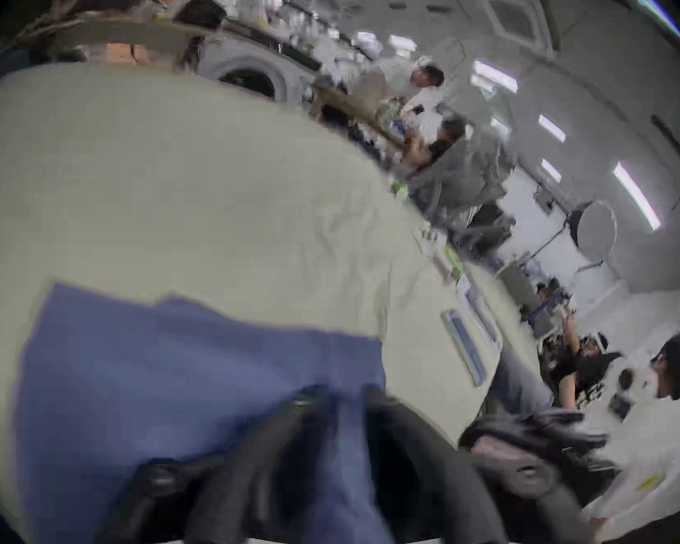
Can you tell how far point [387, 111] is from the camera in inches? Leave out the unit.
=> 55.2
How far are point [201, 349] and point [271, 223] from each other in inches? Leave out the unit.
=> 6.7
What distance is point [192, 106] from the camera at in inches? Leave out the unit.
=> 12.4
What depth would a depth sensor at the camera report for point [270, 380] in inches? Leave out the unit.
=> 4.7
